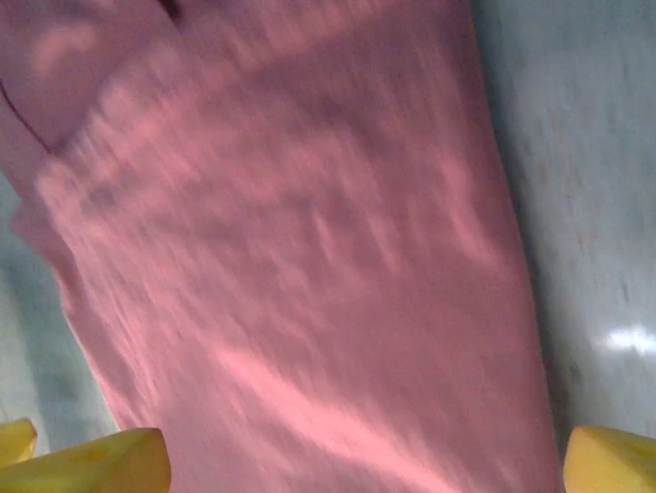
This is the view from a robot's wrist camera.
Which has the lower depth value, the pink cloth near (292, 275) or the point at (473, 268)?

the point at (473, 268)

What's the depth of the point at (535, 475) in this frame?

135 mm

Out of the point at (628, 406) and the point at (159, 442), which one is the farther away?

the point at (628, 406)

depth of the point at (363, 411)

168 mm

